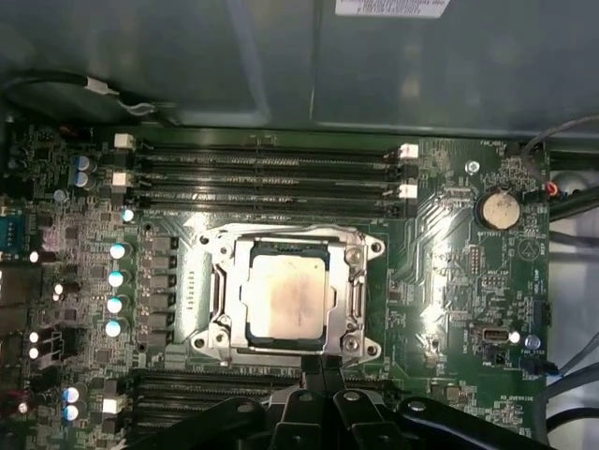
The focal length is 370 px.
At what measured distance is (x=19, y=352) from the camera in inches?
7.84

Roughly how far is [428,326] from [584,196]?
0.119 m

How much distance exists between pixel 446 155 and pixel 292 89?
99 millimetres

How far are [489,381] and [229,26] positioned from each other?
0.211m

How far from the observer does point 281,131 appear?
0.206 meters

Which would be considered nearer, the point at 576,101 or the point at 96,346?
the point at 576,101

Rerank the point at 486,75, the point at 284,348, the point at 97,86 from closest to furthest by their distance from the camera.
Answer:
the point at 486,75 < the point at 97,86 < the point at 284,348

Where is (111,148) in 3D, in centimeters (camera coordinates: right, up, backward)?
(-10.4, 4.5, -20.7)

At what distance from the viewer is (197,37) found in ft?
0.409

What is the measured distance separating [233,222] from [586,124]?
0.186 metres

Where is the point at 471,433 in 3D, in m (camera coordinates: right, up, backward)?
(0.045, -0.053, -0.095)

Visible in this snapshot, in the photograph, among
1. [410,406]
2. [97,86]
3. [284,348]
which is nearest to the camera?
[410,406]

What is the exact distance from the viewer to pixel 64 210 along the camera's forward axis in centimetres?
20.5

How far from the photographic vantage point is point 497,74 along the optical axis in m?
0.136

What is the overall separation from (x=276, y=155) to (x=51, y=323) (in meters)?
0.155

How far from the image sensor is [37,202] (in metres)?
0.206

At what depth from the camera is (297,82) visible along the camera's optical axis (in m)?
0.153

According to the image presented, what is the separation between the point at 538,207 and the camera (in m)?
0.204

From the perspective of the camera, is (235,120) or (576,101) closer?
(576,101)

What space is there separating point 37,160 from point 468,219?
0.796 ft

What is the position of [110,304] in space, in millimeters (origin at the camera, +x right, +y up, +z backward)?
(-98, -40, -195)

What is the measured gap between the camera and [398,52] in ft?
0.408

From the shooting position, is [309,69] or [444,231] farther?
[444,231]
